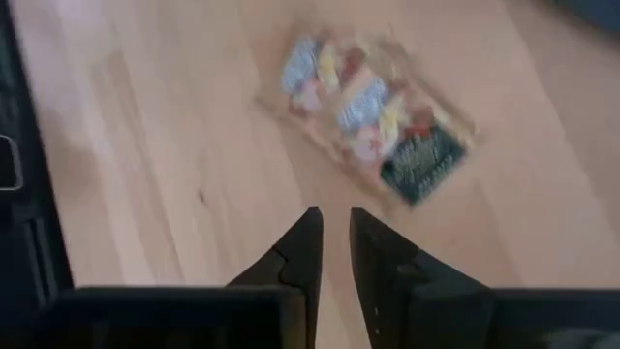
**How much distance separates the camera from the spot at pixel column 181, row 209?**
0.210 m.

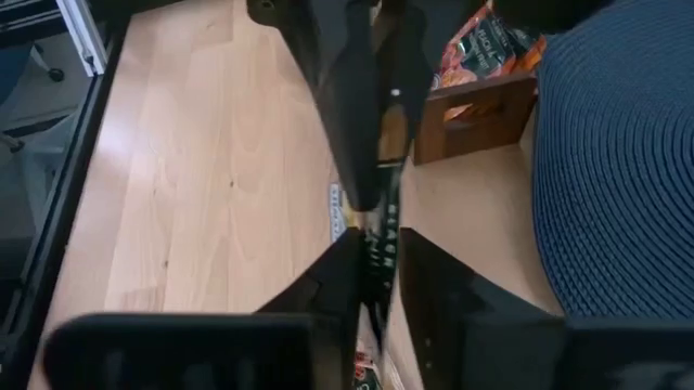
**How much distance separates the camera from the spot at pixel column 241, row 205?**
0.272 m.

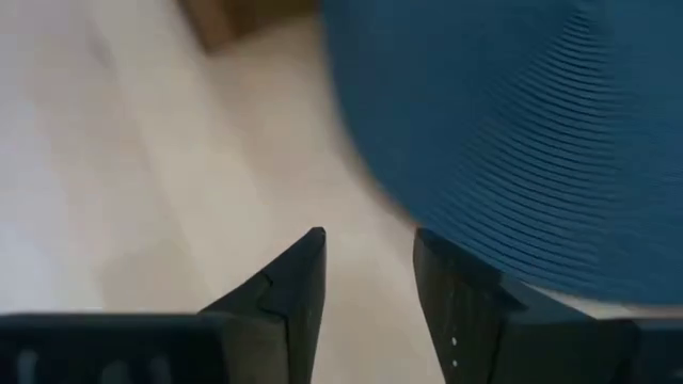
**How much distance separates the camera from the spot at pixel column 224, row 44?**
0.205 m.

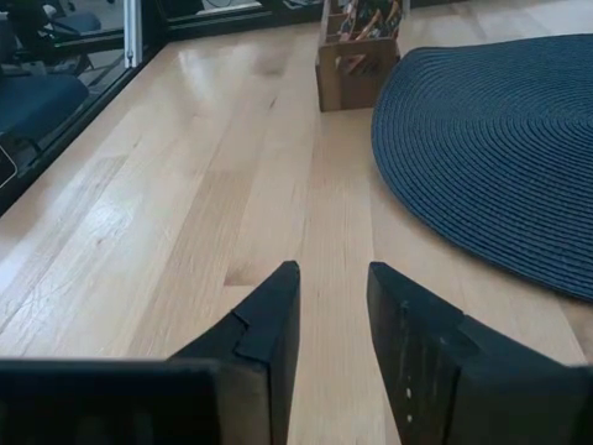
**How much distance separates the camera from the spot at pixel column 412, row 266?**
0.247 m.

